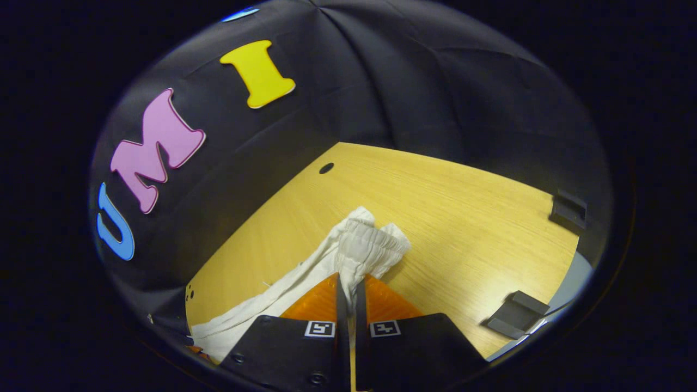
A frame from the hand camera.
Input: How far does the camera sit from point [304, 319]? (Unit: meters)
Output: 0.073 meters
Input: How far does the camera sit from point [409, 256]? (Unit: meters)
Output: 0.205 meters
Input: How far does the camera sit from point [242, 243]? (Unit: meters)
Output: 0.466 meters
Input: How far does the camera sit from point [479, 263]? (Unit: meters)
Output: 0.144 meters
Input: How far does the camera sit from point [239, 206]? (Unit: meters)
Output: 0.545 meters
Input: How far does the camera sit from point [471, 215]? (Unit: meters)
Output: 0.191 meters
